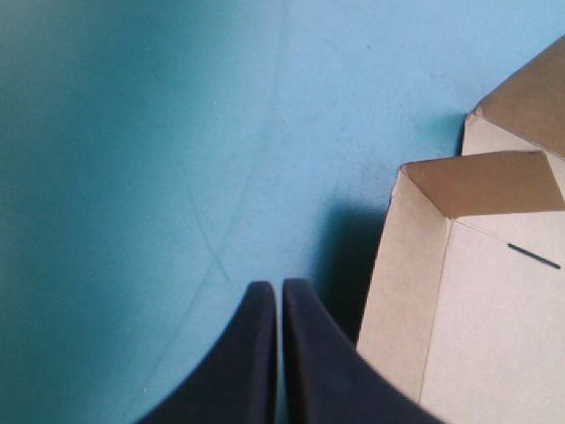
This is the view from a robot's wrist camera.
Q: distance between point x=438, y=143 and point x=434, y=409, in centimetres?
A straight line from point x=438, y=143 to point x=434, y=409 would be 21.2 cm long.

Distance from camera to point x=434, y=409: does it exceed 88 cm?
No.

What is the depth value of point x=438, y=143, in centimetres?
Point x=438, y=143 has a depth from the camera of 43.0 cm.

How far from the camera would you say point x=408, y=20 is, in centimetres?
From the lens, point x=408, y=20 is about 44.2 cm away.

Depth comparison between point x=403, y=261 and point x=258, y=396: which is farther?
From the camera's viewpoint, the farther of point x=403, y=261 and point x=258, y=396 is point x=403, y=261.

